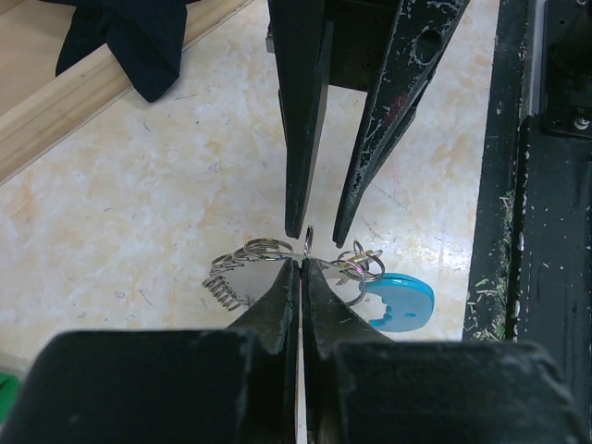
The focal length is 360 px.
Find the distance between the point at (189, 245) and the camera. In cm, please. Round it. ~35 cm
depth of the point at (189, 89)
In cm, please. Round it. ~41 cm
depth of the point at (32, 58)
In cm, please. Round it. ~44 cm
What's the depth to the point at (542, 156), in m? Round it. ~0.36 m
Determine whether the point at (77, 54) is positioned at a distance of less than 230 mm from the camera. no
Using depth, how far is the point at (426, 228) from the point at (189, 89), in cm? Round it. ~30 cm
